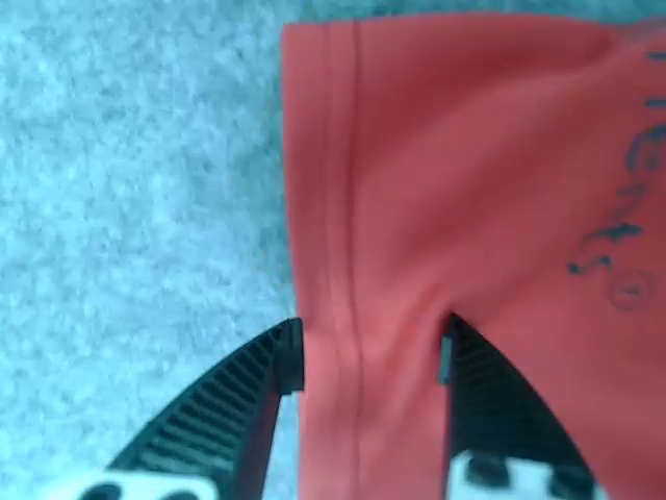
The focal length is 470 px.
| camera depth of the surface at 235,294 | 0.138 meters |
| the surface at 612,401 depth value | 0.134 meters |
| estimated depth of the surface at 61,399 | 0.152 meters |
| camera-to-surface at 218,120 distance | 0.121 meters |
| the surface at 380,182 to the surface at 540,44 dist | 0.046 meters |
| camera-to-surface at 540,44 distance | 0.103 meters |
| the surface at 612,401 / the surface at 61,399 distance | 0.168 meters |
